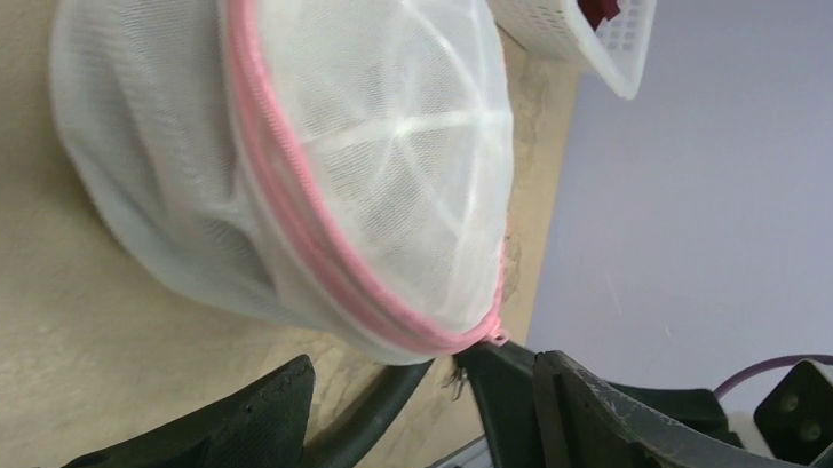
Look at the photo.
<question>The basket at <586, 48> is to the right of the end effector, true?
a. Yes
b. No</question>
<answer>a</answer>
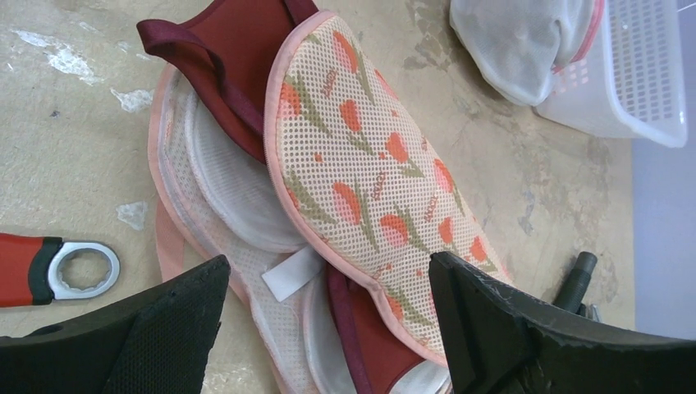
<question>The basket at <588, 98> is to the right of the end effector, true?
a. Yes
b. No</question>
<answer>a</answer>
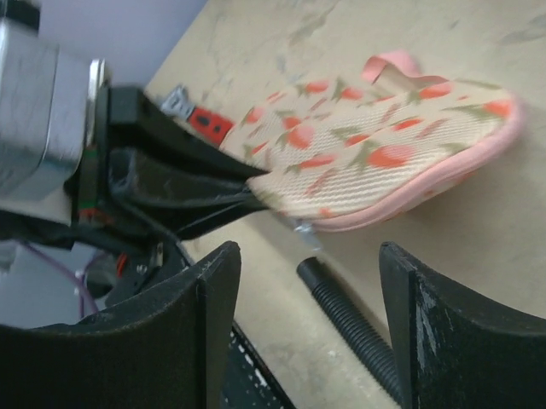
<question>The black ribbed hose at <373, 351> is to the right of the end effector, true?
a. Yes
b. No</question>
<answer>a</answer>
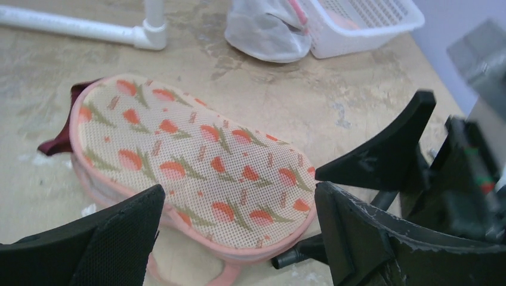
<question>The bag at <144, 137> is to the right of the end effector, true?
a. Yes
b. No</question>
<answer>b</answer>
